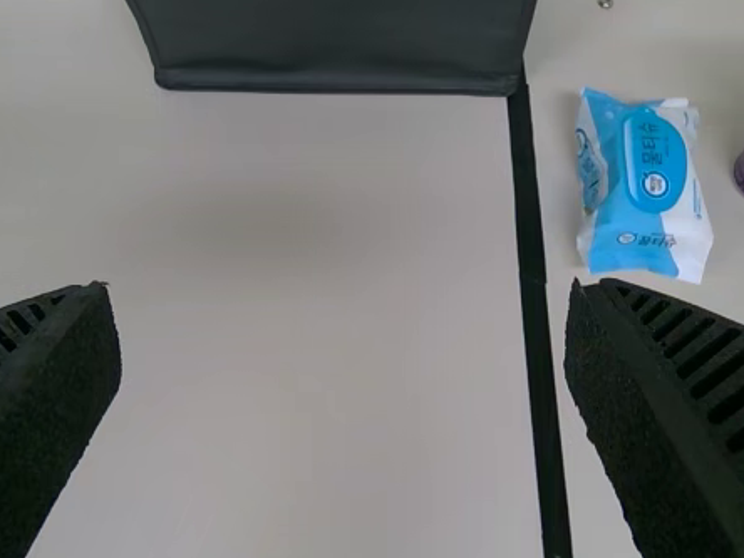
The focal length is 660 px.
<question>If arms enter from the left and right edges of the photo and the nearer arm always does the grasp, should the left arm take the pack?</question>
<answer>no</answer>
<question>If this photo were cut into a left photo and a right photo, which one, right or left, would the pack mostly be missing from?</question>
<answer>left</answer>
